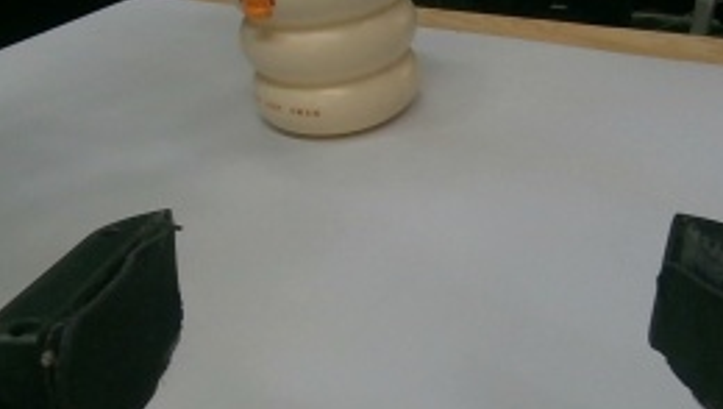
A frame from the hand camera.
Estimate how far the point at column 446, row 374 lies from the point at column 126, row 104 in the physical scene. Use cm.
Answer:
roughly 32.2 cm
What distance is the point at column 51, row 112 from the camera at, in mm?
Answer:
roughly 431 mm
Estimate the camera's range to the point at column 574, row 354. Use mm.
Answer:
roughly 206 mm
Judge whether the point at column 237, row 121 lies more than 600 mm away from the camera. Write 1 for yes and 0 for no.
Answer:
0
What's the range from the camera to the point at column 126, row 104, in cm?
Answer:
roughly 42.7 cm
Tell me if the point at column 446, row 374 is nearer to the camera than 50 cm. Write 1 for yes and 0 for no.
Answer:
1
